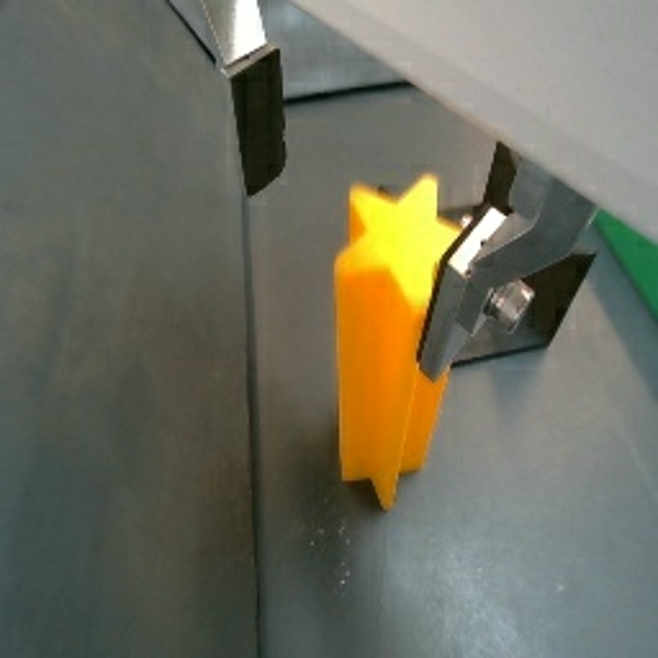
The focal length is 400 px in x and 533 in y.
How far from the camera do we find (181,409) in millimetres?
241

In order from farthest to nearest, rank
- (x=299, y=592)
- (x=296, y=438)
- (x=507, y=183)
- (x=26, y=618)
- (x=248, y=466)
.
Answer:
(x=507, y=183) > (x=296, y=438) > (x=248, y=466) > (x=299, y=592) > (x=26, y=618)

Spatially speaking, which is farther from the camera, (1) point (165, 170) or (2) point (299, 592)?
(1) point (165, 170)

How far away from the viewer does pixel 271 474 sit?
0.878 ft

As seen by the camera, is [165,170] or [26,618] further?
[165,170]

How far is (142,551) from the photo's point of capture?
19.4cm

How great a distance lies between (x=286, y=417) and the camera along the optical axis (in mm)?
286

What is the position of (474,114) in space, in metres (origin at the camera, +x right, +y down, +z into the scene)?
(0.028, -0.029, 0.072)

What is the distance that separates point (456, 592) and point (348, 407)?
0.357ft

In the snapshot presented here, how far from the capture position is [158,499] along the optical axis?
0.209 metres

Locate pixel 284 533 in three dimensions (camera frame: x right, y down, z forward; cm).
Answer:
(-2.3, 9.6, 25.0)

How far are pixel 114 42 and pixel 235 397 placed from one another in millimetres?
263

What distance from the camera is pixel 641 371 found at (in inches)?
11.24

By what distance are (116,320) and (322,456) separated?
0.144 meters

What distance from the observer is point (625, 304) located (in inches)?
12.30

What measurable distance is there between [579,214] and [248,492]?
0.706 feet

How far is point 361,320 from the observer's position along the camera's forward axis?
0.522 feet

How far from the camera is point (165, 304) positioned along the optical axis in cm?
26.7

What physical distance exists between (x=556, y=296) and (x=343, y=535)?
0.187 m

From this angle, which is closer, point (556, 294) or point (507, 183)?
point (556, 294)

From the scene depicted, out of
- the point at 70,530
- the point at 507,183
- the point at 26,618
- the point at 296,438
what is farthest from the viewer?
the point at 507,183

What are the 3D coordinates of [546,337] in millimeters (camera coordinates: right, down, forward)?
(165, 5, 293)

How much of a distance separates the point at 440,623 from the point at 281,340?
179mm
